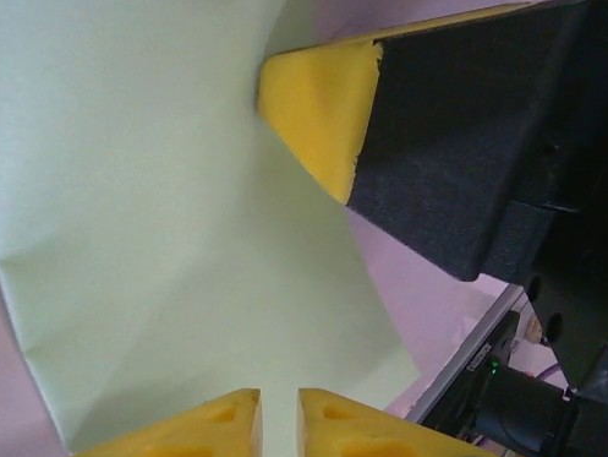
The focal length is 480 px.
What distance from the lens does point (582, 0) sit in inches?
3.46

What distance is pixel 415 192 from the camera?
4.10 inches

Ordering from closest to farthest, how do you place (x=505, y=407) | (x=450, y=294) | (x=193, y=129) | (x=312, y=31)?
(x=193, y=129) → (x=312, y=31) → (x=450, y=294) → (x=505, y=407)

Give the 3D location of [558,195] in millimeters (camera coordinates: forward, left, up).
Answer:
(103, -53, 7)

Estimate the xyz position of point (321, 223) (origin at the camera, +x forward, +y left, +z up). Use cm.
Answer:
(16.9, -0.6, 0.2)

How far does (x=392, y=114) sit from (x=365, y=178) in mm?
15

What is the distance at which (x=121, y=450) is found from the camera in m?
0.07

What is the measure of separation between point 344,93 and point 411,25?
0.126 ft

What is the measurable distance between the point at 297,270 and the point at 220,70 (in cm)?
7.4

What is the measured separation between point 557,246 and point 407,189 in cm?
3.4

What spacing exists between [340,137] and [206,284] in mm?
56

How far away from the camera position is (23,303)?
0.295ft

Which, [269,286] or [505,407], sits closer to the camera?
[269,286]

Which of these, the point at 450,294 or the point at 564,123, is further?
the point at 450,294

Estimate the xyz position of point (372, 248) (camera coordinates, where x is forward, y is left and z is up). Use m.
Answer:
(0.206, -0.029, -0.008)

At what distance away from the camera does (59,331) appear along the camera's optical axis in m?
0.10

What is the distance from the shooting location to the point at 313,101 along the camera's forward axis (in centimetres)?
10.9

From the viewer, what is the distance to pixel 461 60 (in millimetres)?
93

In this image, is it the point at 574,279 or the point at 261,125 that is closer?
the point at 574,279

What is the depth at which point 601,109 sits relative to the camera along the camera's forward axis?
96 millimetres

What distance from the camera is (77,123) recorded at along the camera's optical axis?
0.09 m

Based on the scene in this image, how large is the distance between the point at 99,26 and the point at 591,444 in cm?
39.5

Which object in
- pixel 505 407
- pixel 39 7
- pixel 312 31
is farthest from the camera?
pixel 505 407
